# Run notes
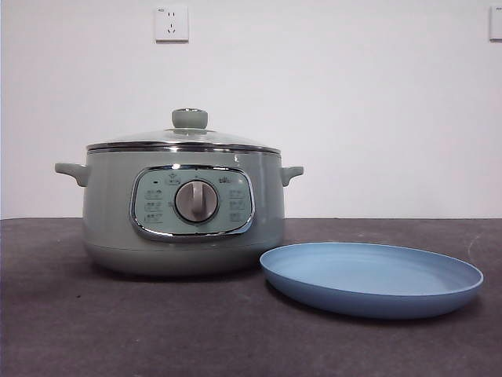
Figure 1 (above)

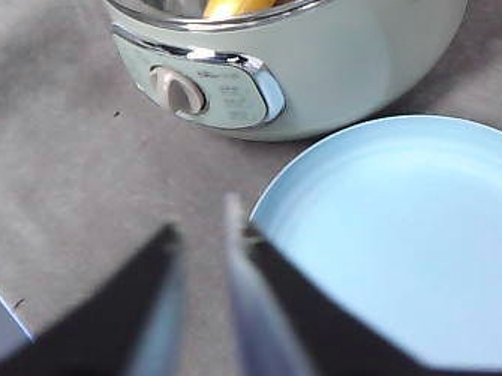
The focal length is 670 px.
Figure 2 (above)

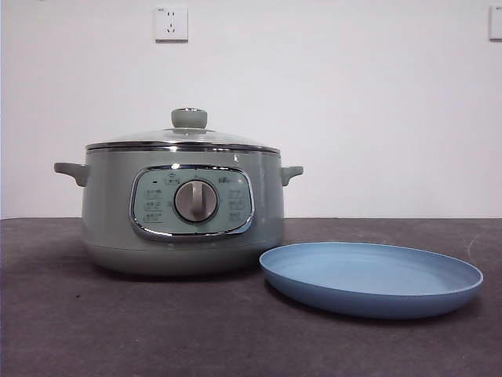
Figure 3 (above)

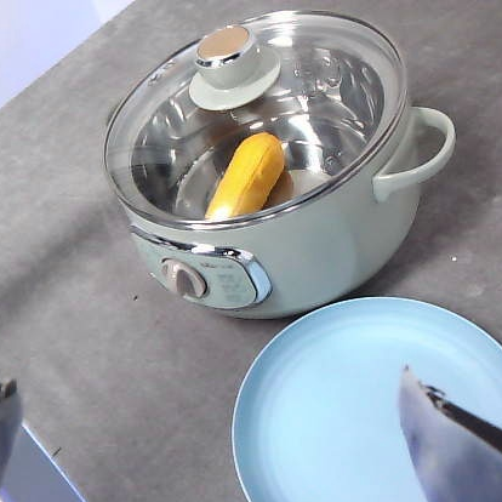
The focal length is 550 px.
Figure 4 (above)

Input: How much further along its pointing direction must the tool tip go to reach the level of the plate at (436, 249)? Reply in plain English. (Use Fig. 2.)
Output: About 21.8 cm along the axis.
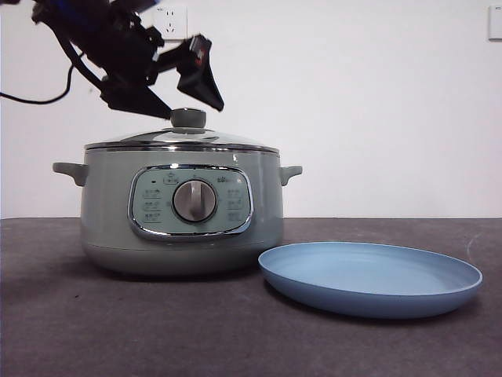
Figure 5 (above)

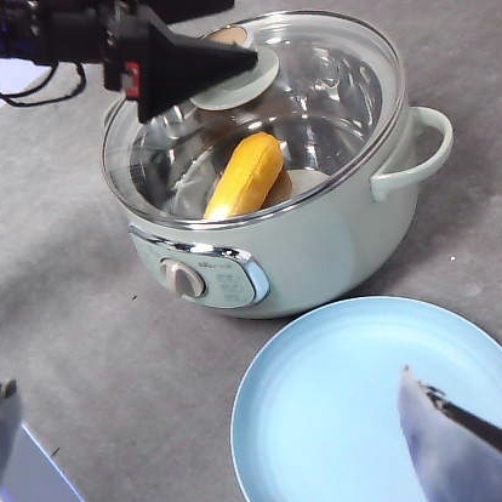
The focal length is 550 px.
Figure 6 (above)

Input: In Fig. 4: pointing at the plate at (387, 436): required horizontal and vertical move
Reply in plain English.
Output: Just 12.1 cm to the right and 16.2 cm down.
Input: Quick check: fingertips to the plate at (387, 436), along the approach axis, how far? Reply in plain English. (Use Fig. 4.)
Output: 20.3 cm in the pointing direction.
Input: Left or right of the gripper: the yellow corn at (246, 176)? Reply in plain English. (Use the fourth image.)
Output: That's right.
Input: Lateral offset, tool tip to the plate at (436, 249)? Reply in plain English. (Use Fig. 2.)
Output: For the plate at (436, 249): 13.1 cm to the right.
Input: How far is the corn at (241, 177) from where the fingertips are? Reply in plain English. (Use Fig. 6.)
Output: Looks like 35.5 cm.
